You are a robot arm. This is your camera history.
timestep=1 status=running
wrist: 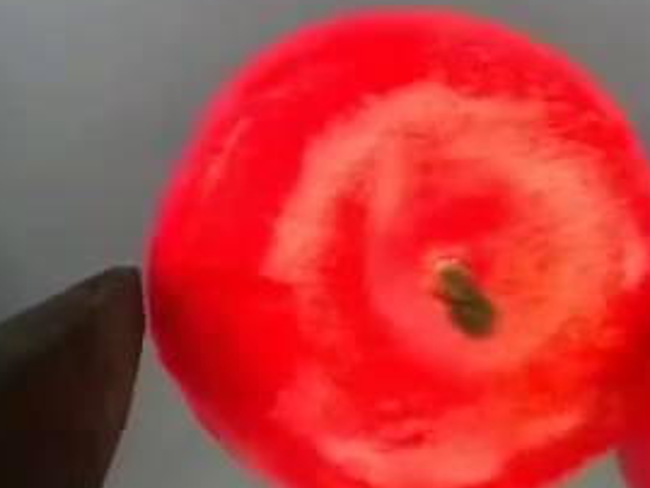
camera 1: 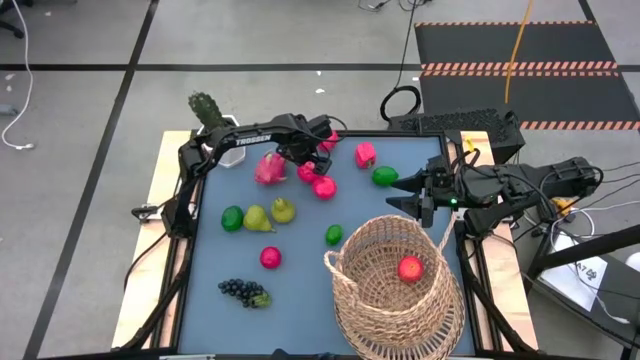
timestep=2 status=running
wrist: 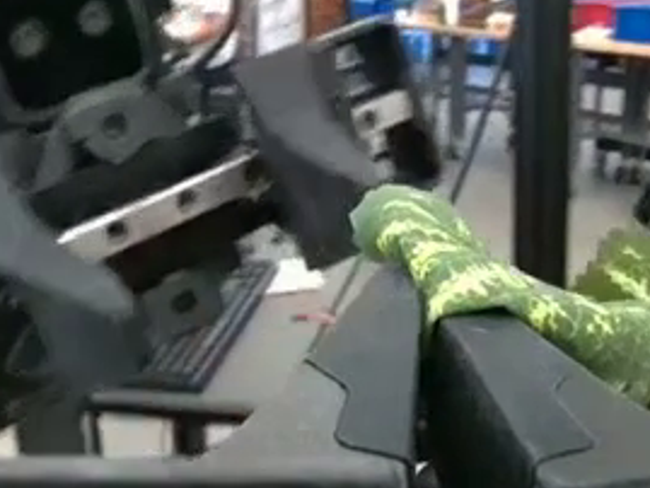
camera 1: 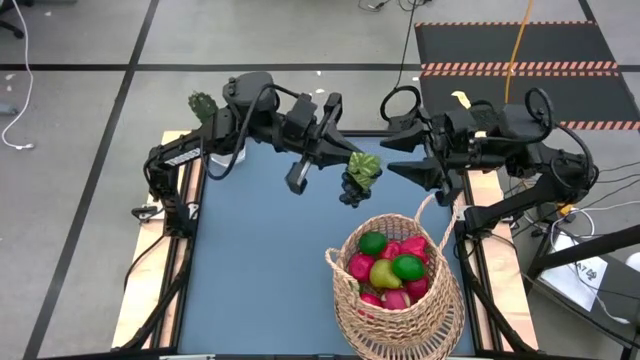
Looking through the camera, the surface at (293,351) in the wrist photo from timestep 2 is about 1.182m away.
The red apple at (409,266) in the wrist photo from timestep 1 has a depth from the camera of 0.090m.
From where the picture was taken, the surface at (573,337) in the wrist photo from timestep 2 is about 0.091m away.
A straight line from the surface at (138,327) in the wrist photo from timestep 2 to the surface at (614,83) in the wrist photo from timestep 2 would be 4.769m long.
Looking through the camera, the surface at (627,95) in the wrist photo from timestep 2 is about 4.319m away.
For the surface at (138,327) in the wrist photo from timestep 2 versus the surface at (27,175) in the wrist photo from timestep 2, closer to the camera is the surface at (138,327) in the wrist photo from timestep 2.
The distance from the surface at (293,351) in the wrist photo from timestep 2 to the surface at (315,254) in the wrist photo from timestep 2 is 0.992m.
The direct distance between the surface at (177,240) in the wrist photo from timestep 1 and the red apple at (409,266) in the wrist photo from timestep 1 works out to 0.029m.
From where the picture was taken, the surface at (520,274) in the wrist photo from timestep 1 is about 0.092m away.
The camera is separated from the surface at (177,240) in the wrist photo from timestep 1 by 0.097m.
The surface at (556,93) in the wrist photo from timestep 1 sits 0.094m from the camera.
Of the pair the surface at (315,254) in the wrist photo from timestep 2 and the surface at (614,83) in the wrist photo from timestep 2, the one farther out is the surface at (614,83) in the wrist photo from timestep 2.
